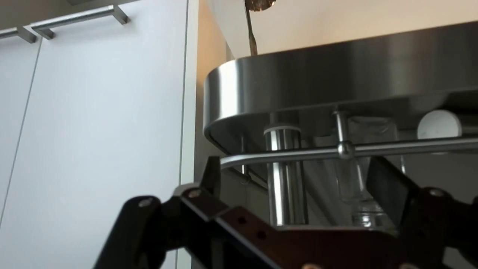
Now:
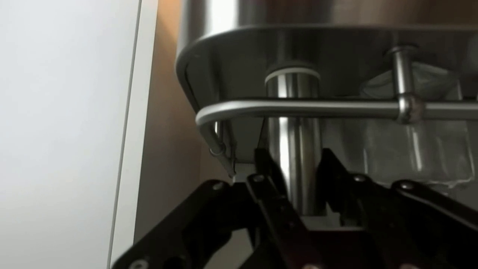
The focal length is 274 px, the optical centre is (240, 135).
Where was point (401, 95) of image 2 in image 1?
[340, 142]
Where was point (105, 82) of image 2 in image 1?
[165, 136]
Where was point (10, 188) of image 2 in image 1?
[110, 215]
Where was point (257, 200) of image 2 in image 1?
on the gripper
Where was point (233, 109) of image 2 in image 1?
[238, 160]
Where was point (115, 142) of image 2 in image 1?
[174, 178]
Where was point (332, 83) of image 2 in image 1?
[311, 131]
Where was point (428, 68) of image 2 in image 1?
[366, 119]
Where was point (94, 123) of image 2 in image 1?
[159, 166]
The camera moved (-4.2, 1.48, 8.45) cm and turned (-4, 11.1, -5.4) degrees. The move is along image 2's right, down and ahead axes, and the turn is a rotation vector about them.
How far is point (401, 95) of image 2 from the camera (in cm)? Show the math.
In image 1: (340, 142)
Lens distortion: small
Corrected for the turn = (340, 142) rotated by (4, -11.1, 5.4) degrees = (283, 129)
Disparity in x = 283 − 401 = -118 px
Pixels from centre = 283 − 240 = 43 px
Depth = (focal length × move right − pixels from centre × move ahead) / disparity = (274 × (-4.2) − 43 × 8.45) / (-118) = (-1150.8 − 363.35) / (-118) = -1514.15 / (-118) = 12.8 cm
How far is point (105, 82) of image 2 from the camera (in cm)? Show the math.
In image 1: (165, 136)
Lens distortion: small
Corrected for the turn = (165, 136) rotated by (4, -11.1, 5.4) degrees = (105, 106)
Disparity in y = 106 − 82 = 24 px
Pixels from centre = 106 − 135 = -29 px
Depth = (focal length × move down − pixels from centre × move ahead) / disparity = (274 × 1.48 − (-29) × 8.45) / 24 = (405.52 − (-245.05)) / 24 = 650.57 / 24 = 27.1 cm
